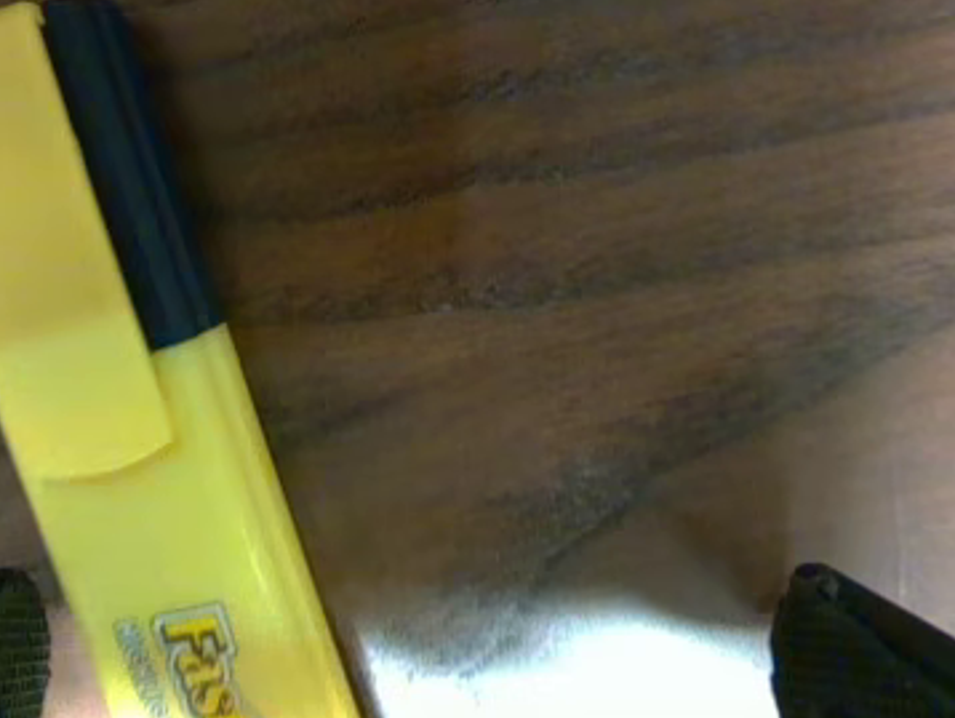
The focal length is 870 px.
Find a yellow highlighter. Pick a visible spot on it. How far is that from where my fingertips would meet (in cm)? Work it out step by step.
Where the fingertips would meet: pixel (401, 639), depth ≈ 9.5 cm
Yellow highlighter: pixel (33, 153), depth ≈ 8.0 cm
Forward = object depth - fingertip depth = 8.0 - 9.5 = -1.5 cm
Right of the fingertips ≈ -3.4 cm
Down from the fingertips ≈ -5.0 cm
Total distance = √(forward² + right² + down²) = √((-1.5)² + (-3.4)² + (-5.0)²) = 6.2 cm
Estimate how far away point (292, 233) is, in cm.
9.4
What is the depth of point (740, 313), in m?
0.093
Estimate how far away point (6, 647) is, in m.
0.088
